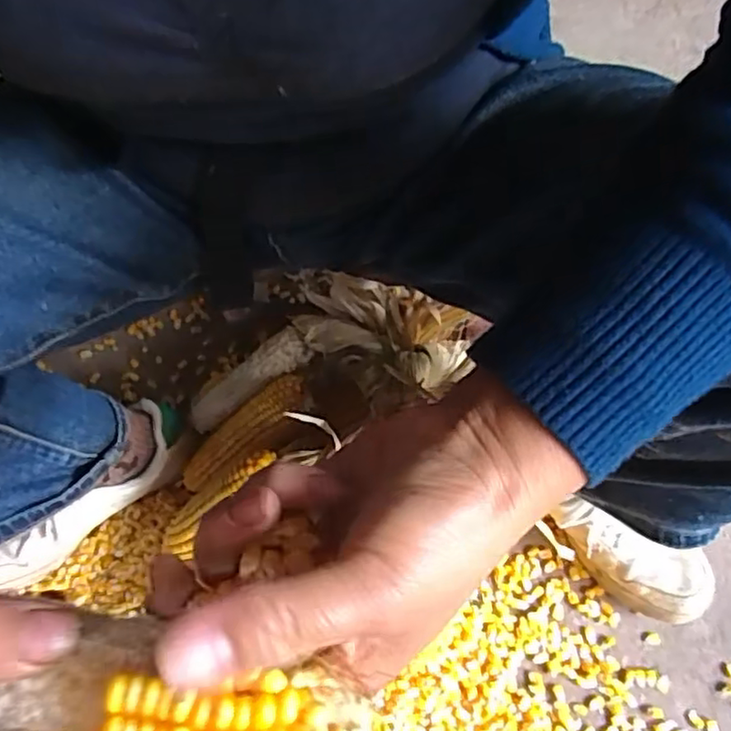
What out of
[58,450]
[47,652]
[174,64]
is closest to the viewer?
[47,652]

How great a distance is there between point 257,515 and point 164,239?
0.284 metres

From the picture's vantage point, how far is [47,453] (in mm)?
467

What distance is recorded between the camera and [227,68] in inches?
8.70

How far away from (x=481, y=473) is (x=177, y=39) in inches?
6.59

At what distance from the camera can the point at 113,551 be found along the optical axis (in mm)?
620

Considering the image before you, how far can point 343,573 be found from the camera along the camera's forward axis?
15.8 centimetres

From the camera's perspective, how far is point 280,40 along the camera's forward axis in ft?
0.683

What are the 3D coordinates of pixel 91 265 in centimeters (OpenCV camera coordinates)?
(-16.3, -6.0, 38.4)

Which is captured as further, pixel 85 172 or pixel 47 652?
pixel 85 172

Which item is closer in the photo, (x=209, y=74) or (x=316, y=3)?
(x=316, y=3)

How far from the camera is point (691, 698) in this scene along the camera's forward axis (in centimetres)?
56.2

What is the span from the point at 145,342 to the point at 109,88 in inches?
21.32

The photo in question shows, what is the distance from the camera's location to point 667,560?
0.560m

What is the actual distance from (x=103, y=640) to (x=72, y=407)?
34.8cm

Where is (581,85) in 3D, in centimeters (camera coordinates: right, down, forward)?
(11.9, -15.4, 35.5)

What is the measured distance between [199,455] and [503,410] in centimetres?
46.7

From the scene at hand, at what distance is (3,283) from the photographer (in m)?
0.352

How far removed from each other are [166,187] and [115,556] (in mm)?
385

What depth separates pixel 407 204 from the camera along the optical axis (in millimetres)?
412

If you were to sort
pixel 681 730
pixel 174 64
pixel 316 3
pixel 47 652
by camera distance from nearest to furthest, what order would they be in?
pixel 47 652, pixel 316 3, pixel 174 64, pixel 681 730

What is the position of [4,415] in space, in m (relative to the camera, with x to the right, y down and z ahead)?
(-0.230, 0.032, 0.410)

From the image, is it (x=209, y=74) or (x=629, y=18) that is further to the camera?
(x=629, y=18)
